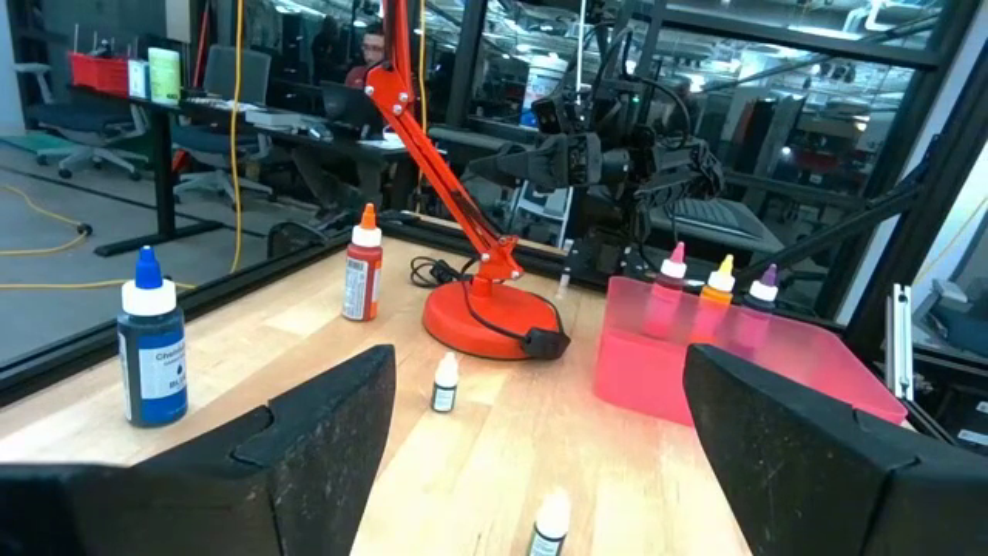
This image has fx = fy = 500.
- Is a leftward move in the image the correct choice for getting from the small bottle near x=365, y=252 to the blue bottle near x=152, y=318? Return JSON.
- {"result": "yes"}
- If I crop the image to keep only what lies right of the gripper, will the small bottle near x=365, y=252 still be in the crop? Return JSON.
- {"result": "no"}
